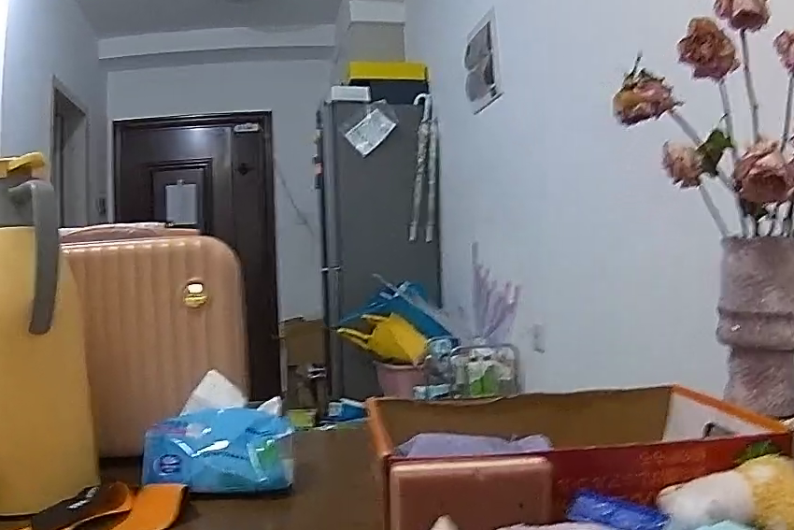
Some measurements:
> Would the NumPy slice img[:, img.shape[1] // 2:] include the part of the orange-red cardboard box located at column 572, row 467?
yes
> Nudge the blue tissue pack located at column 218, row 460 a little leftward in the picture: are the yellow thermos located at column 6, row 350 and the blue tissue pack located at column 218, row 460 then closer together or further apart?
closer together
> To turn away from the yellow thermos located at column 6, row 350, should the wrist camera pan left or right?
right
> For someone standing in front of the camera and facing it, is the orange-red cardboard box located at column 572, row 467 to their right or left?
left
